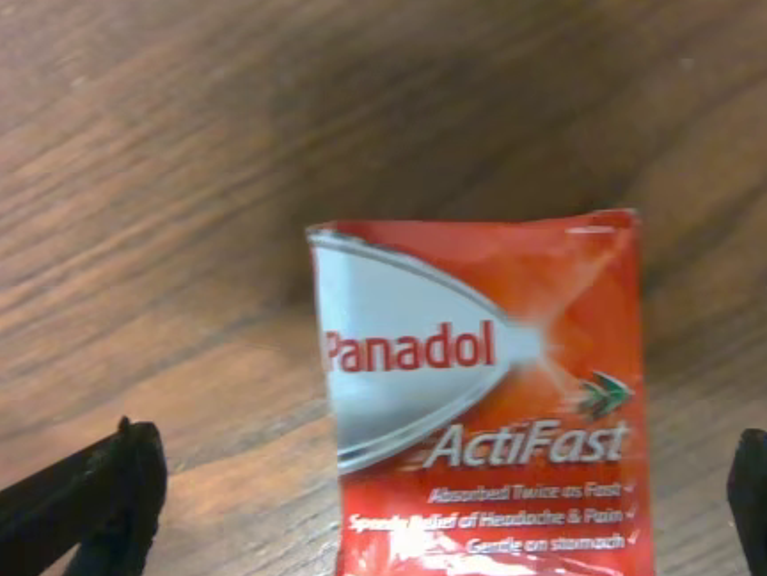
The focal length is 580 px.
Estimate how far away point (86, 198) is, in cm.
16.4
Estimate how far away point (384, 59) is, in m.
0.159
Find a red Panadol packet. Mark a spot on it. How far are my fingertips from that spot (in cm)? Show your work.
Where the fingertips would meet: at (444, 474), depth: about 9.5 cm
Red Panadol packet: at (480, 312), depth: about 11.6 cm
Ahead = object depth - fingertip depth = 11.6 - 9.5 = 2.1 cm
Right of the fingertips: about 0.7 cm
Down from the fingertips: about -2.5 cm
Distance = sqrt(ahead^2 + right^2 + down^2) = sqrt(2.1^2 + 0.7^2 + (-2.5)^2) = 3.3 cm
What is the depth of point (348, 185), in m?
0.157
